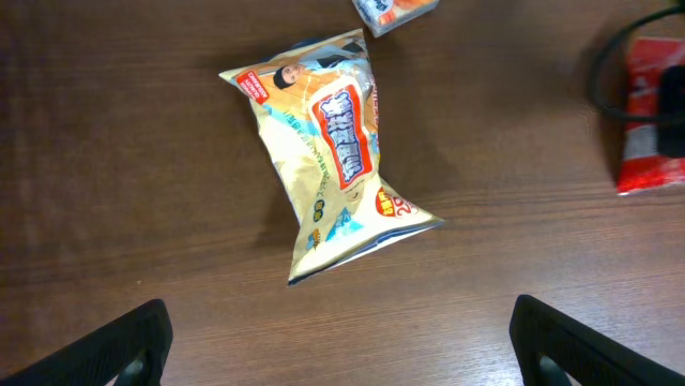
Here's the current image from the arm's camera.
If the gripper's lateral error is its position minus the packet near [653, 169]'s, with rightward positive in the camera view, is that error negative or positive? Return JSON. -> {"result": "negative"}
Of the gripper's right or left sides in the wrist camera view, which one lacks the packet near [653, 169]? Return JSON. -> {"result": "left"}
